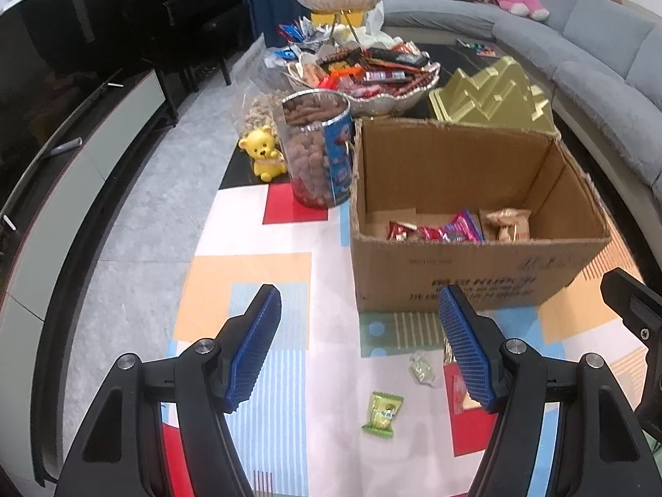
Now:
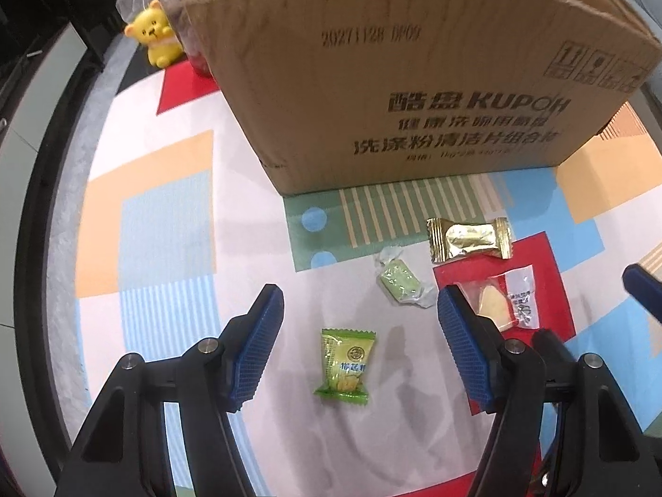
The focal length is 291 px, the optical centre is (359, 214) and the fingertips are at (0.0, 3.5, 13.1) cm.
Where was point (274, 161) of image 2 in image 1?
[363, 296]
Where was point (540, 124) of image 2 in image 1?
[519, 288]
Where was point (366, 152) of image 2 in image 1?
[416, 299]
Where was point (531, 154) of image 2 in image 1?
[517, 300]
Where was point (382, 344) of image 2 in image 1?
[406, 404]
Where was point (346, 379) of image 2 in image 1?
[382, 421]
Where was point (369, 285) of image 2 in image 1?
[403, 370]
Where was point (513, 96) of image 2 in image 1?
[499, 279]
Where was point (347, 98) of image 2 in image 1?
[413, 279]
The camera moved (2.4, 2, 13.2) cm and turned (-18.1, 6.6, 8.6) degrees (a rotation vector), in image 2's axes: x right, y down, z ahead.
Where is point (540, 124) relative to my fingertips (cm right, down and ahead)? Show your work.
In image 1: (519, 288)
Lens distortion: noticeable, but triangulation still works here
Corrected for the turn = (519, 288) rotated by (18.1, -6.6, -8.6) degrees = (477, 173)
Parallax in x = 477 - 540 = -63 px
Pixels from centre = 477 - 359 = 118 px
Depth = (focal length * move right - pixels from centre * move ahead) / parallax = (291 * 2.4 - 118 * 13.2) / (-63) = (698.4 - 1557.6) / (-63) = -859.2 / (-63) = 13.6 cm
Right of the camera: about 10.3 cm
Down from the camera: about -5.2 cm
From the fingertips = (right, down, depth) - fingertips = (10.3, -5.2, 13.6) - (0.0, 3.5, 13.1) = (10.3, -8.7, 0.5) cm
Would closing now pinch that exact spot? no
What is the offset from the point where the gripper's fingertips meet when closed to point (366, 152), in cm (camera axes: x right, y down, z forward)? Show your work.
In image 1: (416, 299)
Lens distortion: too large to triangulate
Depth: about 15.6 cm
Right of the camera = (x - centre x) * depth / focal length = (366 - 359) * 15.6 / 291 = 0.4 cm
Down from the camera = (y - centre y) * depth / focal length = (152 - 214) * 15.6 / 291 = -3.3 cm
From the fingertips = (right, down, depth) - fingertips = (0.4, -3.3, 15.6) - (0.0, 3.5, 13.1) = (0.4, -6.8, 2.5) cm
Would closing now pinch that exact spot? no
